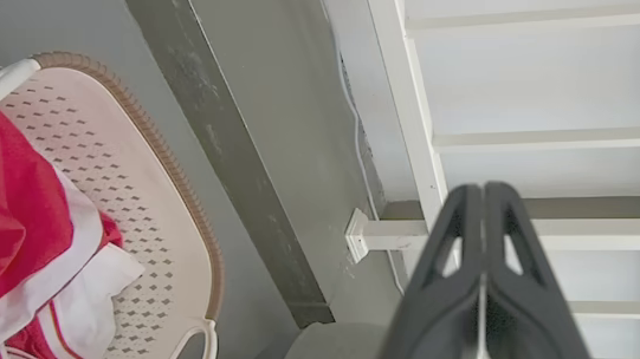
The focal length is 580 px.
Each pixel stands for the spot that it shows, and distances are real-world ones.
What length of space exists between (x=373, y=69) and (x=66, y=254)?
68.5 cm

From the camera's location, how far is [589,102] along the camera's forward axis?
1.01 metres

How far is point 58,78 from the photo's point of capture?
0.48 metres

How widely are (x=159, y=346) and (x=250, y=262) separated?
13.22 inches

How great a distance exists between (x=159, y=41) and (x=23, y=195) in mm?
288

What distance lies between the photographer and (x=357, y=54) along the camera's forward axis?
3.525 feet

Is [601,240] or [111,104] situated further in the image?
[601,240]

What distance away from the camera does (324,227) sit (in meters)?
0.98

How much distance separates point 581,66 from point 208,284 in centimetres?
74.9

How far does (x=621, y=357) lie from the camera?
1169mm

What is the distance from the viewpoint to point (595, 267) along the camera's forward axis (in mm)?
1115

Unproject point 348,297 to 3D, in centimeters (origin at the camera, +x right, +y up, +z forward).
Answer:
(5.3, -21.1, 106.0)

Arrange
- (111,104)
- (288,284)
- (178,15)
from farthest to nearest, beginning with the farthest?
(288,284), (178,15), (111,104)

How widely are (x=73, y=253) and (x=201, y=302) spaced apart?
0.402 feet

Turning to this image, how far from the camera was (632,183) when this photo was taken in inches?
42.25

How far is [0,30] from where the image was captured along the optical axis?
572mm

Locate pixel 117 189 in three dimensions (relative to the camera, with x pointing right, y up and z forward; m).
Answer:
(-0.176, -0.008, 0.574)

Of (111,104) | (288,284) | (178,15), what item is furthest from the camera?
(288,284)

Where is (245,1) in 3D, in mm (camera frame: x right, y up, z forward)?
(-92, 230, 784)

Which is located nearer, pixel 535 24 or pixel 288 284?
pixel 535 24

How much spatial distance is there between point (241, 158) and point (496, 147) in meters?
0.36

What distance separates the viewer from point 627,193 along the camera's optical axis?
1.09 meters
